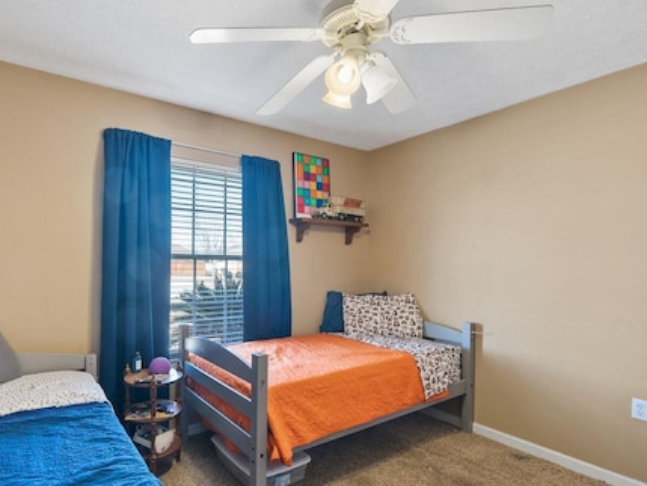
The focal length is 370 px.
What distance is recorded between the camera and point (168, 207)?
2477 mm

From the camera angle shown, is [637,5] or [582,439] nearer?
[637,5]

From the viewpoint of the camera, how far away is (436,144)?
3.38m

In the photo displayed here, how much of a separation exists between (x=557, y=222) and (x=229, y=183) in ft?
7.47

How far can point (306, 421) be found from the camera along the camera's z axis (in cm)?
190

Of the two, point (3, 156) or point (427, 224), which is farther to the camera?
point (427, 224)

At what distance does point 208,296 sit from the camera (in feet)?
9.14

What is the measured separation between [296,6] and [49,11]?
3.67ft

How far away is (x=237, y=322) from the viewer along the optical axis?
2.95 m

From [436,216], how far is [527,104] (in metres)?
0.96

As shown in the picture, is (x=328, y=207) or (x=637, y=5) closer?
(x=637, y=5)

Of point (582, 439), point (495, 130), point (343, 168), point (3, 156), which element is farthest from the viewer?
point (343, 168)

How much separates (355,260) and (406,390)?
156 cm

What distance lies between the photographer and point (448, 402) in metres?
3.14

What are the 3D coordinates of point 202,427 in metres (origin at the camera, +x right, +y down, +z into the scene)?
(-0.87, 1.32, 2.46)

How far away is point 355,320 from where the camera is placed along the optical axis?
328 centimetres

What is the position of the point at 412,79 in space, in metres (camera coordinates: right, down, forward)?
(0.51, -0.98, 2.48)

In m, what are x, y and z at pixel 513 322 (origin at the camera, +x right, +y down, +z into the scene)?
(1.30, 0.57, 2.84)

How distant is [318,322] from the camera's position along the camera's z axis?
3437 mm

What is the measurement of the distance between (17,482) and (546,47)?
292cm

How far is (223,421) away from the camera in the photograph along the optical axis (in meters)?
1.91

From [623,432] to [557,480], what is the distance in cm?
46

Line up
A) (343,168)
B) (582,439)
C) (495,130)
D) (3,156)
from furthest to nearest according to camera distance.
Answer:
1. (343,168)
2. (495,130)
3. (582,439)
4. (3,156)
